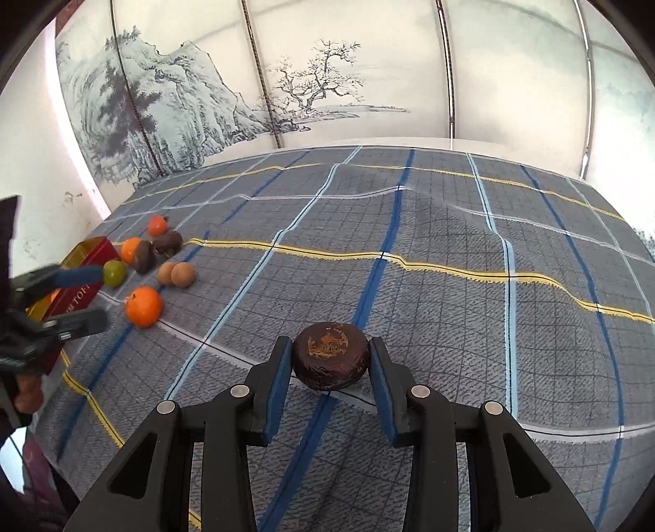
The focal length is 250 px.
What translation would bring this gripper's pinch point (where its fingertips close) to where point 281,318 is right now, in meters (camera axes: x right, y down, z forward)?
(-0.034, -0.008, 0.043)

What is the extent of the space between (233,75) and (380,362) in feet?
2.617

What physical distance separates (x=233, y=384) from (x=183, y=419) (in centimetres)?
8.0

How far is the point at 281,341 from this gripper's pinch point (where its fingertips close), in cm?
3.1

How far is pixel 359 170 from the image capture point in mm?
341

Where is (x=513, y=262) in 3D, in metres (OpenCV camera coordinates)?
(0.142, -0.011, 0.155)

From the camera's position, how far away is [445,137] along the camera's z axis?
21.17 inches

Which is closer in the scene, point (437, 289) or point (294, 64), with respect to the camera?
point (437, 289)

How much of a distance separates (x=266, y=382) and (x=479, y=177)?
35.8 centimetres

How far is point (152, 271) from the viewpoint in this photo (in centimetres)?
25.3

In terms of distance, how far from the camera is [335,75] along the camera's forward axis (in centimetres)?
49.2

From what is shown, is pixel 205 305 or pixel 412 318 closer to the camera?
pixel 412 318

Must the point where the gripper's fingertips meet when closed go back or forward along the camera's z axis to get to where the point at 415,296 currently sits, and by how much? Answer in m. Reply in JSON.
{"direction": "forward", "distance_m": 0.033}

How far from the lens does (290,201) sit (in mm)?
306

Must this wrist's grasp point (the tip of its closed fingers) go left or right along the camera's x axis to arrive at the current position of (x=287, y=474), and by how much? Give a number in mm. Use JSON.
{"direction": "left", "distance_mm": 21}

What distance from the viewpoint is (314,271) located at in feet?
0.658

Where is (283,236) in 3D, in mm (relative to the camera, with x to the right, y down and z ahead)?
(-45, -40, 247)

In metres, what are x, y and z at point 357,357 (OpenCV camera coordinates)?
(0.013, 0.034, 0.104)

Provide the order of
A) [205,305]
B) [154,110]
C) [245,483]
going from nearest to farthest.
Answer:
[245,483] → [205,305] → [154,110]

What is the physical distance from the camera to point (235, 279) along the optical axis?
0.212 meters

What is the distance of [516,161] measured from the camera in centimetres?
33.7

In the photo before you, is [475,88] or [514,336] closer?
[514,336]

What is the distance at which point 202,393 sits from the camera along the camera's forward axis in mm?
135

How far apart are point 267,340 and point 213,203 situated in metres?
0.294

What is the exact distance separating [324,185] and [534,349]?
29.9cm

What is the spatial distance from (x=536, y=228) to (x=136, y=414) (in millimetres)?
398

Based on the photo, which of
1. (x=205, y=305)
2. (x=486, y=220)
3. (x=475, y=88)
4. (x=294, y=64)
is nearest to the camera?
(x=205, y=305)
